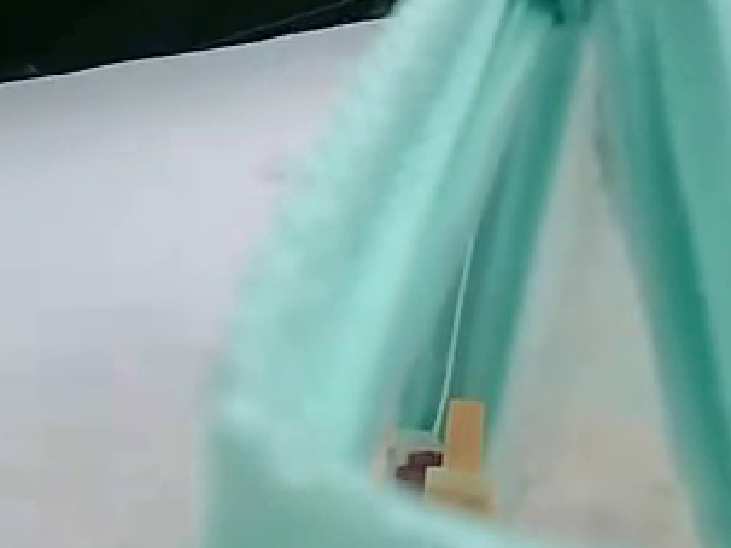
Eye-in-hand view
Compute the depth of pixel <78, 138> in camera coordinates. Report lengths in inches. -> roughly 18.1 in
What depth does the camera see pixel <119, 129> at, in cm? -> roughly 46.4 cm
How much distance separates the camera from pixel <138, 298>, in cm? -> roughly 38.2 cm
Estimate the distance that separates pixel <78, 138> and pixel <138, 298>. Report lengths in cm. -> roughly 10.8 cm
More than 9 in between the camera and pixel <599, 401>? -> yes
